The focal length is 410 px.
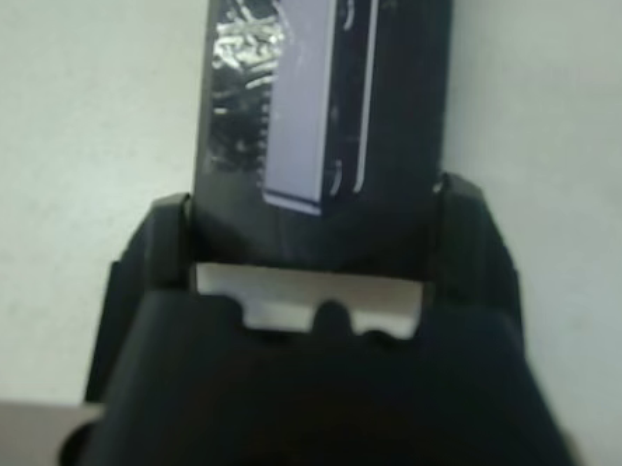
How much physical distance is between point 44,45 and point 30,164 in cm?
4.4

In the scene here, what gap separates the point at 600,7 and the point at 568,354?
0.358 feet

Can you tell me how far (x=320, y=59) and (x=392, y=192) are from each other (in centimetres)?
3.6

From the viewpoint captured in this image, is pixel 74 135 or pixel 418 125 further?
pixel 74 135

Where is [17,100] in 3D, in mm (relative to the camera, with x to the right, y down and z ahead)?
(-98, -45, 134)

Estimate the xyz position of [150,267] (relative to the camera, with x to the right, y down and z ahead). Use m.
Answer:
(-0.032, 0.007, 0.082)

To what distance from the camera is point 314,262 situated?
0.094 meters

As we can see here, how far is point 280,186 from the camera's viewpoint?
96mm

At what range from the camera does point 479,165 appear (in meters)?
0.123

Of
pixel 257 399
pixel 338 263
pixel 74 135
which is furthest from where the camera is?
pixel 74 135

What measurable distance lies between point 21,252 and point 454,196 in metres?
0.123

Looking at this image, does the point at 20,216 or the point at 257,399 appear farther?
the point at 20,216

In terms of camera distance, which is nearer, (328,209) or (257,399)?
(257,399)

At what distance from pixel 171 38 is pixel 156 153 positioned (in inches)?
1.64

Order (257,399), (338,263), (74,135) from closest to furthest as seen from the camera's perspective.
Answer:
(257,399) → (338,263) → (74,135)

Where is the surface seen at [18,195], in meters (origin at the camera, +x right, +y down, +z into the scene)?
(-0.092, -0.012, 0.127)

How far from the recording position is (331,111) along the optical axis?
0.315ft

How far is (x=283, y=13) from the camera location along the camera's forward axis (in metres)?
0.101

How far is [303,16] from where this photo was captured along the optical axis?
10.0cm

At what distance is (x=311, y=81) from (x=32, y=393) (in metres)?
0.112

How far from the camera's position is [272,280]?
0.119m

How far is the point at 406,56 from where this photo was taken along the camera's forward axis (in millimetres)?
98

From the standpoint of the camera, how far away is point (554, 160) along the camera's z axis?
12.2cm
